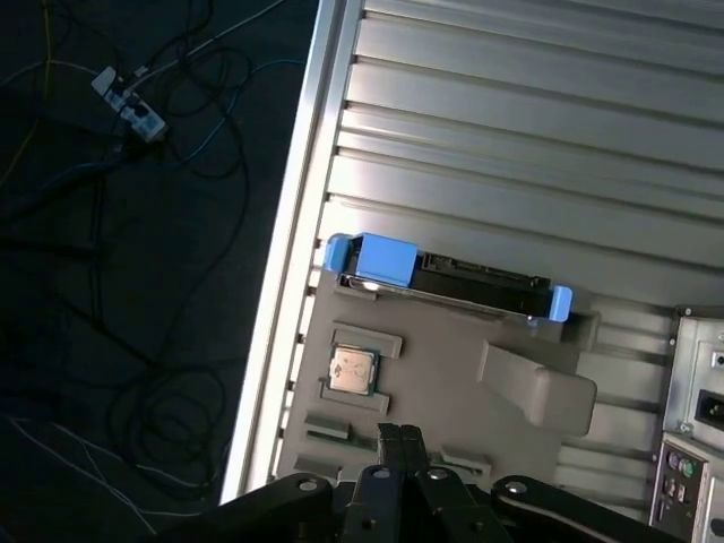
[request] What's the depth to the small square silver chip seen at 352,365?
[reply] The small square silver chip seen at 352,365 sits about 35.0 cm away.
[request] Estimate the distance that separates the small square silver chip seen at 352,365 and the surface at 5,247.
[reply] About 103.4 cm apart.
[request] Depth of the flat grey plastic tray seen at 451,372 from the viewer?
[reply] The camera is 36.0 cm from the flat grey plastic tray seen at 451,372.
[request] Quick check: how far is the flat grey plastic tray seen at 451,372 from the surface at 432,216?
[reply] ~12.8 cm
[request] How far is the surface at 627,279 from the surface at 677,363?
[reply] About 7.6 cm, straight-line.
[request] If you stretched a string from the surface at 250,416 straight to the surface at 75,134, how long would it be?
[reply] Somewhere around 122.3 cm.
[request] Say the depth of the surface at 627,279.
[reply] The camera is 36.5 cm from the surface at 627,279.
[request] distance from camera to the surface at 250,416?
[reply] The depth is 37.0 cm.
